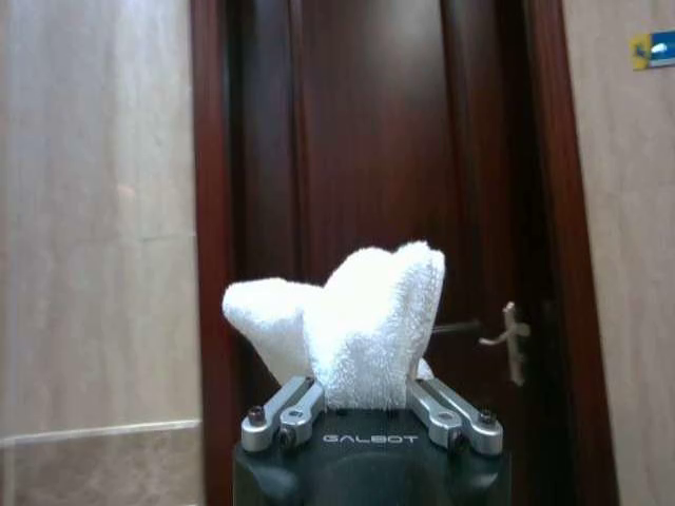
Input: So how far away from us is the towel at pixel (359,322) in this picture? Spell it out.
Output: Seventeen centimetres
Input: How far does the camera sit from the point at (407,24)? Spell it out.
Output: Eighty-seven centimetres
Input: Quick sanity check: the point at (340,193) more than 50 centimetres out from the camera? Reply YES or NO.
Output: YES
Input: Could you tell me how far apart the towel at pixel (359,322) and the point at (407,24) really are? Spell it out.
Output: Eighty-five centimetres
